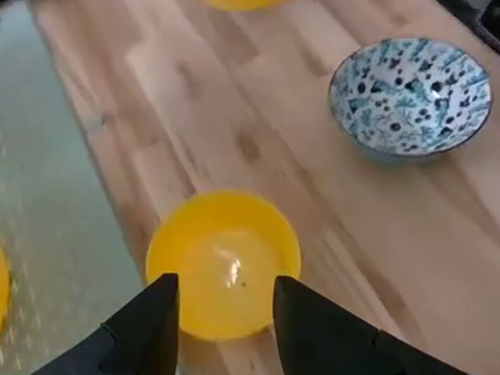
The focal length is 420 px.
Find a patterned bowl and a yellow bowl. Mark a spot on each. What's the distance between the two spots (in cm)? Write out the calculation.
Patterned bowl: pixel (411, 88), depth ~ 38.7 cm
Yellow bowl: pixel (225, 241), depth ~ 37.8 cm
Offset in the image plane ~ 22.6 cm
Depth offset = 38.7 - 37.8 = 0.9 cm
Distance = sqrt(offset in the image plane**2 + depth offset**2) = sqrt(22.6**2 + 0.9**2) = 22.6 cm
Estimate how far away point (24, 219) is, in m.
0.248
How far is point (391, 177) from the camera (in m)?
0.377
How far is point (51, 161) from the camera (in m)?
0.262
